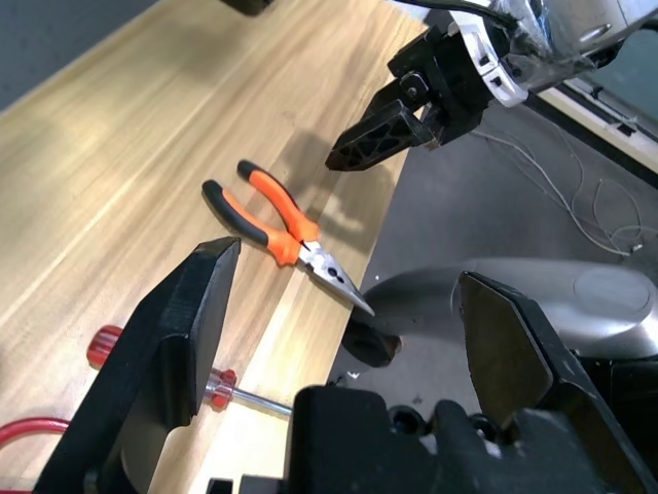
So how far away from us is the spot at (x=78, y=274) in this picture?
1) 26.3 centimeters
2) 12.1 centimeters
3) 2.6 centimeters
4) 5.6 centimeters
1) 26.3 centimeters
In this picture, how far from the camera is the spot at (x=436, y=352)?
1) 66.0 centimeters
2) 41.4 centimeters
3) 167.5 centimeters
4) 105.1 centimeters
4) 105.1 centimeters
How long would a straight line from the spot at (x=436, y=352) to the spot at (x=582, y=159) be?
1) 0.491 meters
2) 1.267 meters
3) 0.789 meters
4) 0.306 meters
2) 1.267 meters
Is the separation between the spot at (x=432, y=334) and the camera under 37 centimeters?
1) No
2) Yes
1) No
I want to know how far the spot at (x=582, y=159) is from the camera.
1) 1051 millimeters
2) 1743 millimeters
2) 1743 millimeters
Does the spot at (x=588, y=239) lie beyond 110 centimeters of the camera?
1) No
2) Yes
2) Yes
